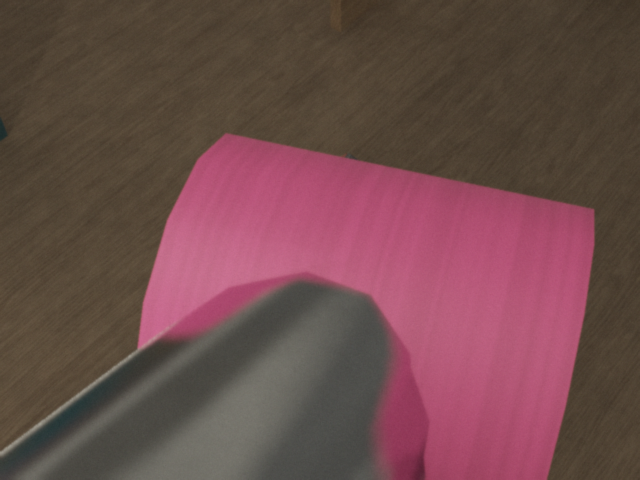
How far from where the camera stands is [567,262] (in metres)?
0.253

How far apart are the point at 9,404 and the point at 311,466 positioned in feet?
5.142

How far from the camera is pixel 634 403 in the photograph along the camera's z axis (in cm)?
164.6

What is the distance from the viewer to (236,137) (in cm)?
29.7

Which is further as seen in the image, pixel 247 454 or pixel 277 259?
pixel 277 259

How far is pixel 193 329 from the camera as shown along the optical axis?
23.7cm

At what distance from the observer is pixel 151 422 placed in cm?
20.2

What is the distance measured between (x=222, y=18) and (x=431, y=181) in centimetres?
212.0

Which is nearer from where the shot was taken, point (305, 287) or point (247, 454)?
point (247, 454)

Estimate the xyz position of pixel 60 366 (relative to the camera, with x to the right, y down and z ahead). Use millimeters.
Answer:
(-476, 232, 1704)

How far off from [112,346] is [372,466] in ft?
5.124

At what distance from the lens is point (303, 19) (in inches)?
90.96

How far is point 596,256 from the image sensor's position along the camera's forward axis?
6.063 feet

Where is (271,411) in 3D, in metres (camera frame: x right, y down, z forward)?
(-0.011, 0.039, 0.213)

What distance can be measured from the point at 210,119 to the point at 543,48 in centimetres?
81.8

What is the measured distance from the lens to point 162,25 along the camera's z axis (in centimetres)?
230.1

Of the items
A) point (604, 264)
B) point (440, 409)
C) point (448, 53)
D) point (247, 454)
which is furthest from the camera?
point (448, 53)

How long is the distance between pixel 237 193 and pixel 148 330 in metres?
0.047

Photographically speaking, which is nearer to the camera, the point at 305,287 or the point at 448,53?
the point at 305,287

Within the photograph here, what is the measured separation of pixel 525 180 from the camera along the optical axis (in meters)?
1.974

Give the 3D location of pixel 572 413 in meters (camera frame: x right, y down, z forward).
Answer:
(0.444, 0.305, 1.636)

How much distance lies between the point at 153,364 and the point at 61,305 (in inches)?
64.28

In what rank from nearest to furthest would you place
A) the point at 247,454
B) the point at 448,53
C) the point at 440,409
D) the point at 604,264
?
the point at 247,454, the point at 440,409, the point at 604,264, the point at 448,53
